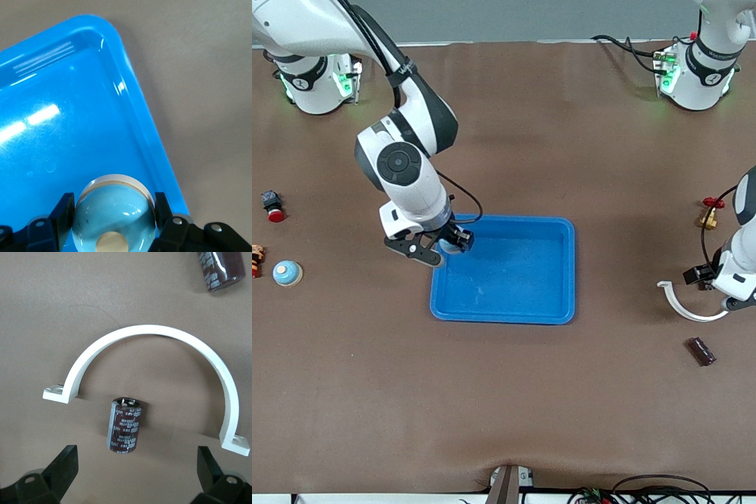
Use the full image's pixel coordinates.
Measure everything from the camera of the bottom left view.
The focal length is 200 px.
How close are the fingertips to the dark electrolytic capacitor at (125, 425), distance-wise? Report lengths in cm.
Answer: About 3.1 centimeters.
